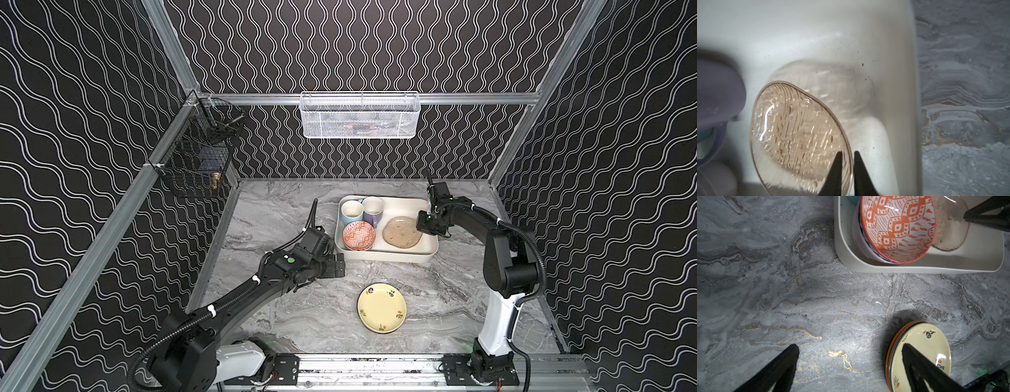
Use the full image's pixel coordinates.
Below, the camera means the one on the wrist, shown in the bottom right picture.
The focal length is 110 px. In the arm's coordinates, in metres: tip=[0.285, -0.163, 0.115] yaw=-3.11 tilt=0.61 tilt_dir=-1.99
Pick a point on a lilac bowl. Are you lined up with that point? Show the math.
Lilac bowl: pixel (858, 238)
Where the gripper would land, going straight down: (832, 323)
Offset right in the image ≈ 0.026 m
Offset up in the image ≈ 0.119 m
Image right, in the arm's axes = (cos(yaw), sin(yaw)) = (cos(-3.11), sin(-3.11)) = (-1.000, -0.032)
Image up, in the arm's axes = (-sin(yaw), cos(yaw)) = (0.032, -1.000)
Move = offset right × image right + offset up × image up = 0.026 × (-1.000, -0.032) + 0.119 × (0.032, -1.000) = (-0.022, -0.120) m
Goal = tip + move = (0.285, -0.163) + (-0.022, -0.120) = (0.263, -0.283) m
Length of the move = √((-0.022)² + (-0.120)²) = 0.122 m
Lined up (within 0.02 m)? 0.122 ≥ 0.02, so no
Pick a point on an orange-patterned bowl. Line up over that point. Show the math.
Orange-patterned bowl: pixel (896, 226)
Where the gripper would land, going straight down: (832, 323)
Offset right in the image ≈ 0.105 m
Offset up in the image ≈ 0.158 m
Image right, in the arm's axes = (cos(yaw), sin(yaw)) = (cos(-3.11), sin(-3.11)) = (-1.000, -0.032)
Image up, in the arm's axes = (-sin(yaw), cos(yaw)) = (0.032, -1.000)
Move = offset right × image right + offset up × image up = 0.105 × (-1.000, -0.032) + 0.158 × (0.032, -1.000) = (-0.100, -0.161) m
Goal = tip + move = (0.285, -0.163) + (-0.100, -0.161) = (0.185, -0.324) m
Length of the move = √((-0.100)² + (-0.161)²) = 0.190 m
Lined up already (within 0.02 m)? 0.190 ≥ 0.02, so no
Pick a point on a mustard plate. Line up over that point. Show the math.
Mustard plate: pixel (915, 333)
Where the gripper would land, going straight down: (832, 323)
Offset right in the image ≈ 0.161 m
Offset up in the image ≈ -0.025 m
Image right, in the arm's axes = (cos(yaw), sin(yaw)) = (cos(-3.11), sin(-3.11)) = (-1.000, -0.032)
Image up, in the arm's axes = (-sin(yaw), cos(yaw)) = (0.032, -1.000)
Move = offset right × image right + offset up × image up = 0.161 × (-1.000, -0.032) + (-0.025) × (0.032, -1.000) = (-0.162, 0.020) m
Goal = tip + move = (0.285, -0.163) + (-0.162, 0.020) = (0.123, -0.143) m
Length of the move = √((-0.162)² + 0.020²) = 0.163 m
Lined up already (within 0.02 m)? 0.163 ≥ 0.02, so no
